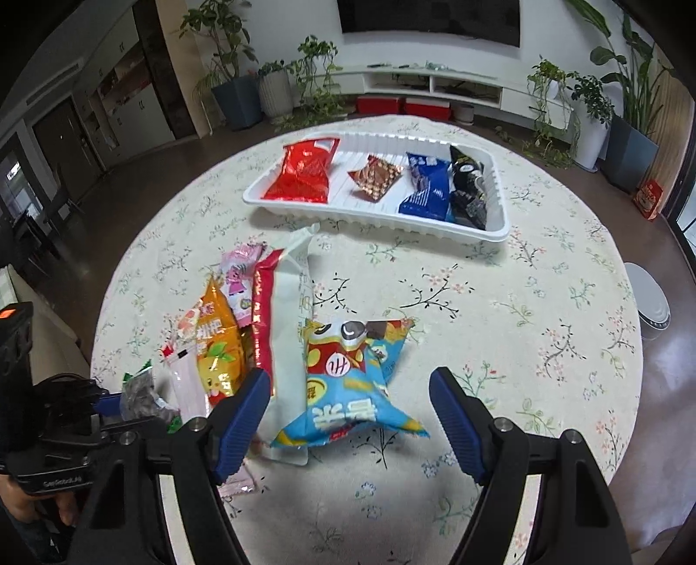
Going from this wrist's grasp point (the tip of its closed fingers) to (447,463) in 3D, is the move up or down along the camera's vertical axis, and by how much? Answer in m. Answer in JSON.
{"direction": "down", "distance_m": 0.056}

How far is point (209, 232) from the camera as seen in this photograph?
0.290 m

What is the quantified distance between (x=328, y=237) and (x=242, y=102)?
7.568 ft

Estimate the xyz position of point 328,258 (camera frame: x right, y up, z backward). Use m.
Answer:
(-0.017, 0.037, -0.223)

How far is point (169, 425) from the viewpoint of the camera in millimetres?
141

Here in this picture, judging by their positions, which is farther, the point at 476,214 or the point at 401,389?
the point at 476,214

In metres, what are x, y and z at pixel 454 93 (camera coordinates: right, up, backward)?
(0.723, 1.432, -1.299)

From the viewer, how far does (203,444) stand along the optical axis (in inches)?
2.51

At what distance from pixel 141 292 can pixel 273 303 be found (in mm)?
223

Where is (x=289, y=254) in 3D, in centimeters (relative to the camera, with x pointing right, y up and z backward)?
(-4.1, 3.3, -17.9)

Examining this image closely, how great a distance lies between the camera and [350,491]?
0.400 feet

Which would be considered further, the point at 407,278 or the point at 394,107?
the point at 394,107

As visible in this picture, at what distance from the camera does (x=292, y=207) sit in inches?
9.54

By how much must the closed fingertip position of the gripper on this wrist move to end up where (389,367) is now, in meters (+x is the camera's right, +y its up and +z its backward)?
(0.022, -0.001, -0.018)

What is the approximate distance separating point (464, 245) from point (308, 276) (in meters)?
0.137

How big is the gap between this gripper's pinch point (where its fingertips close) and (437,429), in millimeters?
64

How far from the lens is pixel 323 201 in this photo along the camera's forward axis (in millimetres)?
267

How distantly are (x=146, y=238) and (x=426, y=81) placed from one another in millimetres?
2049

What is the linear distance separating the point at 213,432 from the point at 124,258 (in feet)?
1.292

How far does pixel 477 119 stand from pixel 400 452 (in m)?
2.171

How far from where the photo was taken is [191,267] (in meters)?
0.259

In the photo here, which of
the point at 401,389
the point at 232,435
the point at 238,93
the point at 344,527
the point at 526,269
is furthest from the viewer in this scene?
the point at 238,93

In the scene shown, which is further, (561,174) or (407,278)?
(561,174)

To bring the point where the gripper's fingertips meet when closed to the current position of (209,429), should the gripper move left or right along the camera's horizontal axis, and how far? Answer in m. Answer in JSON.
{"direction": "left", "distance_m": 0.045}

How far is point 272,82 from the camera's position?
145.4cm

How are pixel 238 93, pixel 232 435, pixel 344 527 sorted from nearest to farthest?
pixel 232 435
pixel 344 527
pixel 238 93

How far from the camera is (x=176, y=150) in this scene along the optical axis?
206.6cm
